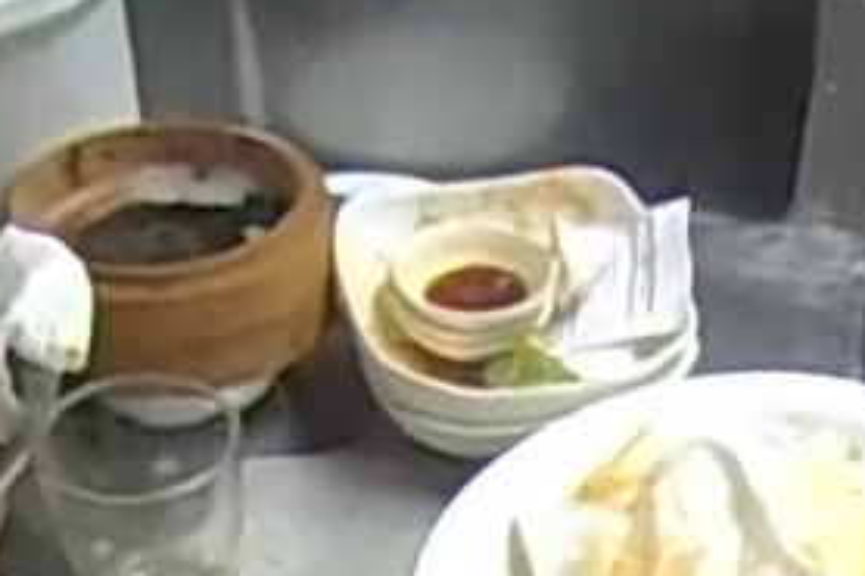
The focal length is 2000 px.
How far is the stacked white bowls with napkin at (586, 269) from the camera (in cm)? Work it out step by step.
Edge pixels: (338, 304), (696, 304)
Actual size ≈ 16.7 cm
Size in pixels = 696 - 338 = 358 px
Distance = focal length · actual size / size in pixels = 2000 · 16.7 / 358 = 93.3 cm
